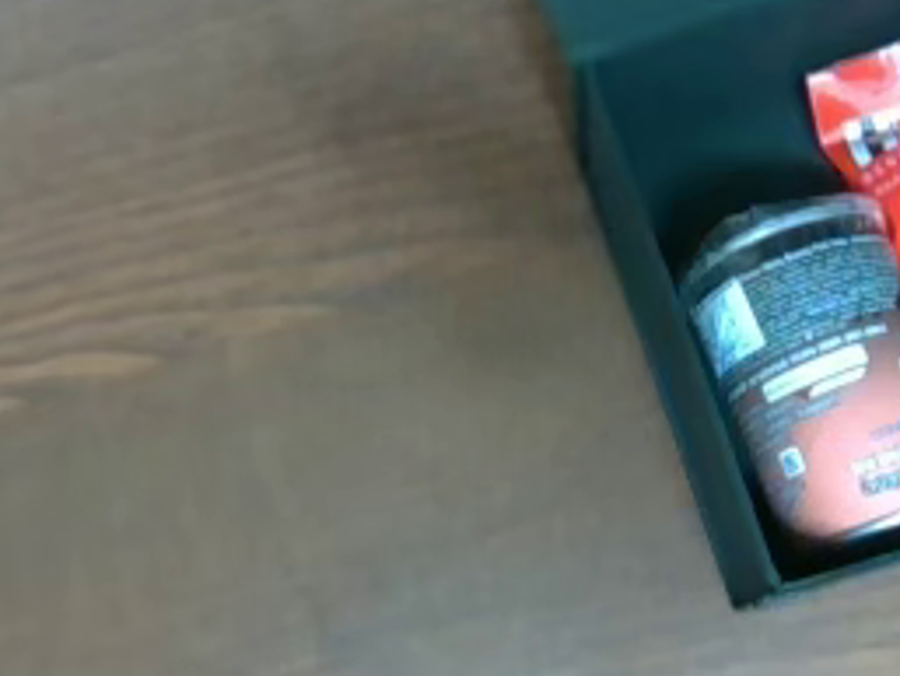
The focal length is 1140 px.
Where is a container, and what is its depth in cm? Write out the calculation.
Position in the image: (856, 429)
Edge pixels: (762, 208), (896, 528)
Span in pixels = √((896 − 762)² + (528 − 208)²) = 347 px
Physical span ≈ 10.7 cm
Depth = focal length × physical span ÷ span in pixels = 1140 × 10.7 ÷ 347 = 35.2 cm
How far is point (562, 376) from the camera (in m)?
0.428
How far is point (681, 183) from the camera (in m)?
0.431
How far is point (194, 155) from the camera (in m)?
0.474
